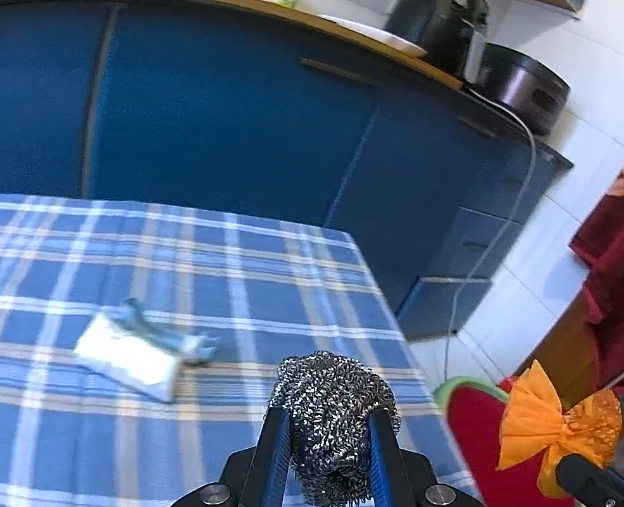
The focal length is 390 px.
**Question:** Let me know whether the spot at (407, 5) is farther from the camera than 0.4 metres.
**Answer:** Yep.

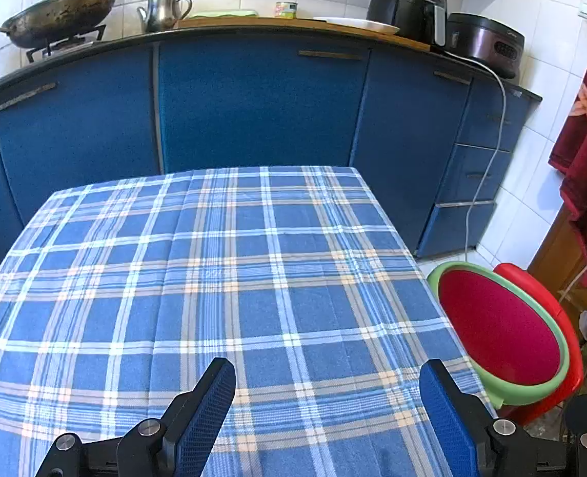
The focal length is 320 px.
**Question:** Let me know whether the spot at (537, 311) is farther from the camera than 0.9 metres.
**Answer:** Nope.

